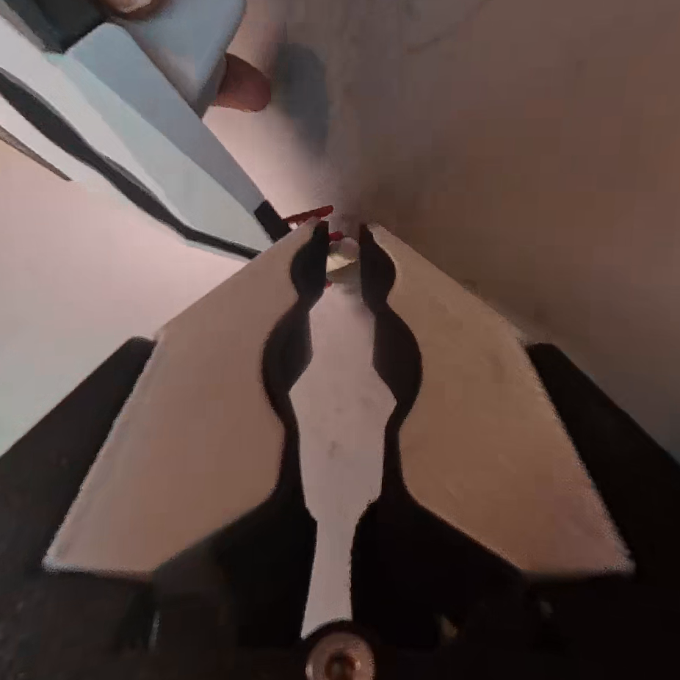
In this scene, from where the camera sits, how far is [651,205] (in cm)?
11.3

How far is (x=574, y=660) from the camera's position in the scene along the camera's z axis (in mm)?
59

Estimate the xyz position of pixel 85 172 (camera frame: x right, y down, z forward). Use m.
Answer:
(-0.068, -0.046, 0.157)

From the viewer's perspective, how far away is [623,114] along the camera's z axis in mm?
117

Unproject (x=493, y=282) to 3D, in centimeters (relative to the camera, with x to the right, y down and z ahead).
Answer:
(3.6, -1.4, 13.5)

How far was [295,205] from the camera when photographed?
0.18 meters

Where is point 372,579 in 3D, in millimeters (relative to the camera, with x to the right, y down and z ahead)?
(9, 58, 154)

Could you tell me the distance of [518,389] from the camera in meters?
0.09

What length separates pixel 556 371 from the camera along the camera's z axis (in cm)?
9.1

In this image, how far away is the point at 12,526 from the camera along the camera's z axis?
0.07 m

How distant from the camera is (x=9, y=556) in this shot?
2.67 inches

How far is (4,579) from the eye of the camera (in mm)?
66
